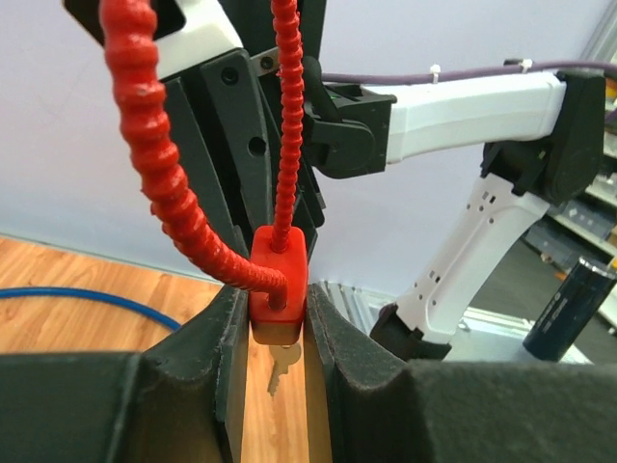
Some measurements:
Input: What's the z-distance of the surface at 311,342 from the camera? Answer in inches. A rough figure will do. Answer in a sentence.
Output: Relative to the camera, the surface at 311,342 sits at a depth of 3 inches.
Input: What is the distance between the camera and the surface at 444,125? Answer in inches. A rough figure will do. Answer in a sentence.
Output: The range from the camera to the surface at 444,125 is 14 inches.
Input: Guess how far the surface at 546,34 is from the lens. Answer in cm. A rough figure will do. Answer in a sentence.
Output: Seen from the camera, the surface at 546,34 lies at a depth of 69 centimeters.
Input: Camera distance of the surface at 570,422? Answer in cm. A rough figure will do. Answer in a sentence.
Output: The distance between the lens and the surface at 570,422 is 3 centimeters.
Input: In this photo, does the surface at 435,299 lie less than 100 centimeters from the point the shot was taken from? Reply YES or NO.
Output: YES
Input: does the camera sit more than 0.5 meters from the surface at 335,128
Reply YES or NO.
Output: NO
